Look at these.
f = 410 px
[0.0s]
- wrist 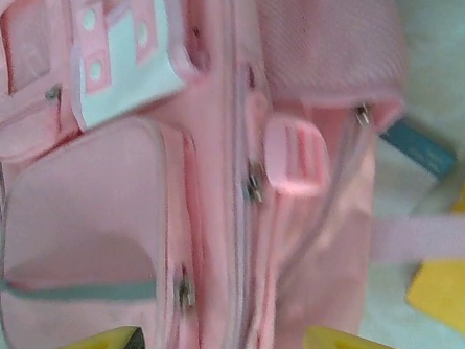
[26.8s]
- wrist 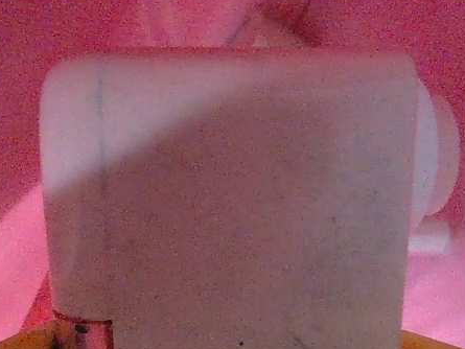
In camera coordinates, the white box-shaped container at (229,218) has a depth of 6.5 centimeters.
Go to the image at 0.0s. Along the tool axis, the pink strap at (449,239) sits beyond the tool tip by 13.6 centimeters.
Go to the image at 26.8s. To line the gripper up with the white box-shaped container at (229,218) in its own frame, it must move 4.0 centimeters up.
